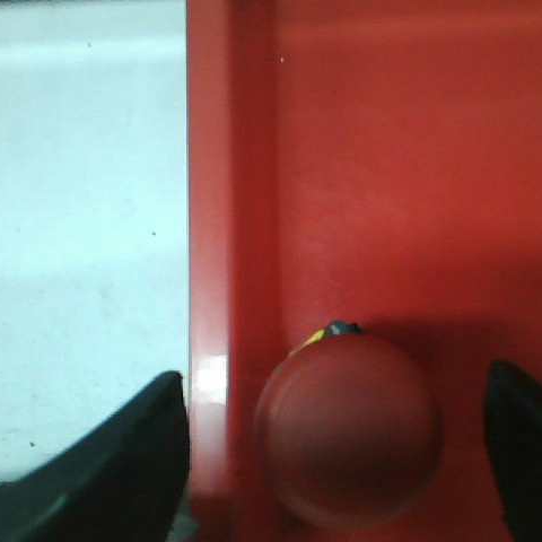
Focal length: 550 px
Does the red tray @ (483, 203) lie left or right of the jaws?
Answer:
Right.
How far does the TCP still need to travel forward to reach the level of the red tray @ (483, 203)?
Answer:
8.6 cm.
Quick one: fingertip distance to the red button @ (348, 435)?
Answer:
0.9 cm.
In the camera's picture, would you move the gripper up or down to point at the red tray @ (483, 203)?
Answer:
Up.
